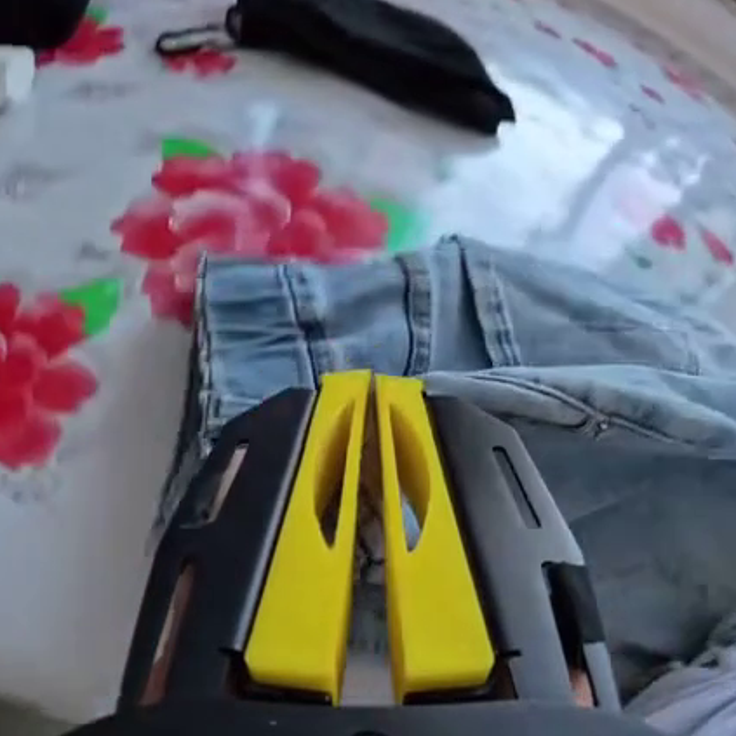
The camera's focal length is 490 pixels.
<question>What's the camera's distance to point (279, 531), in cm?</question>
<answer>7.9 cm</answer>
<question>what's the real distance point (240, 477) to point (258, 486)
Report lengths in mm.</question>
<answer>4 mm</answer>
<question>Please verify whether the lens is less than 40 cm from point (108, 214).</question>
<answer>yes</answer>
